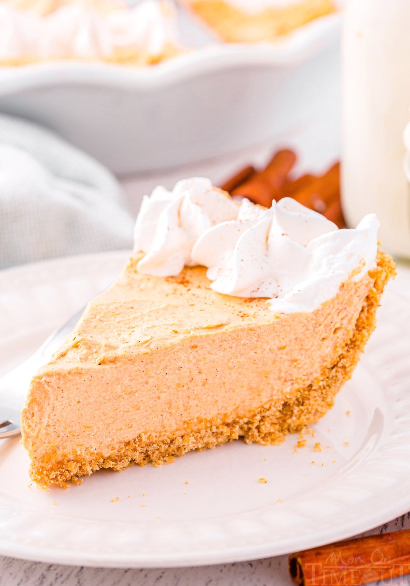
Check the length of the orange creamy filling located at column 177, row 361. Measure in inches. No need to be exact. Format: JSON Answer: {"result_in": 4}
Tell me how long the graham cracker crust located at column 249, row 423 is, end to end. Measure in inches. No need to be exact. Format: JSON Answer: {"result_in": 5}
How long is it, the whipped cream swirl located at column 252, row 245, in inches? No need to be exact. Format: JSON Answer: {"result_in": 3}
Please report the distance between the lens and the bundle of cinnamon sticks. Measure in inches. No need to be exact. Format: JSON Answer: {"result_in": 19}
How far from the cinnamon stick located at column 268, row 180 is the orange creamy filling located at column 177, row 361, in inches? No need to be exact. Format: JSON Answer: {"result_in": 7}
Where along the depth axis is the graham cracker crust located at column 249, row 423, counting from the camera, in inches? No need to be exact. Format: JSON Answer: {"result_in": 13}
